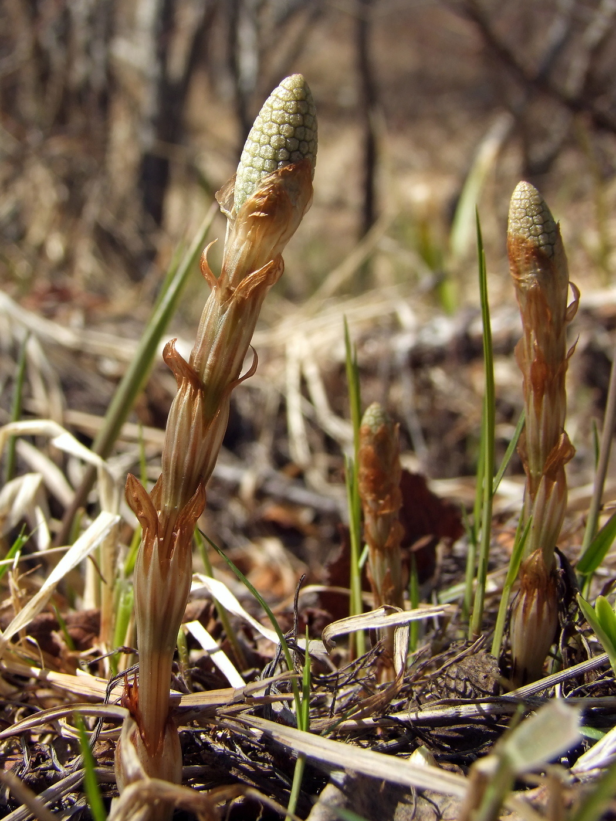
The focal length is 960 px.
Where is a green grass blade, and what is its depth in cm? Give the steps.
Location: (488, 447)
Opposite edges: (476, 637), (479, 223)
Span in pixels = √((479 − 476)² + (637 − 223)²) = 414 px
Actual span ≈ 8.3 cm
Distance from the camera = focal length × actual span / span in pixels = 960 × 8.3 / 414 = 19.2 cm
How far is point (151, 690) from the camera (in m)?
0.16
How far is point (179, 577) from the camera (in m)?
0.16
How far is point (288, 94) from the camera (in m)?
0.15
